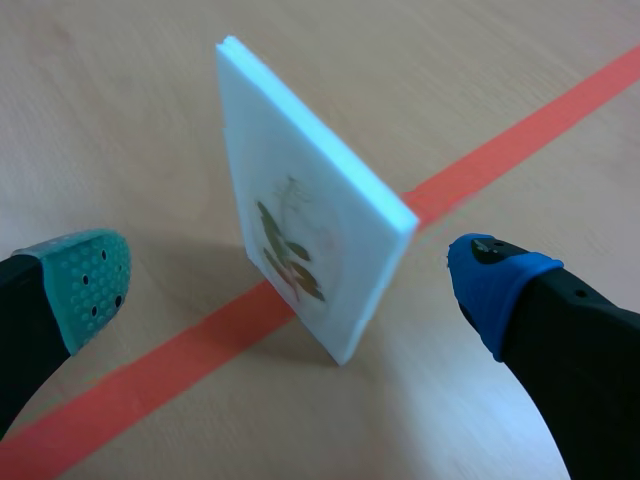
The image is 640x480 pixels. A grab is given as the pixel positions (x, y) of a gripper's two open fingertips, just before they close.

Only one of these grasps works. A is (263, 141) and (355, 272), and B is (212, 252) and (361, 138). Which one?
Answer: B

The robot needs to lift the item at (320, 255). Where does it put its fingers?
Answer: [[193, 135], [425, 286]]

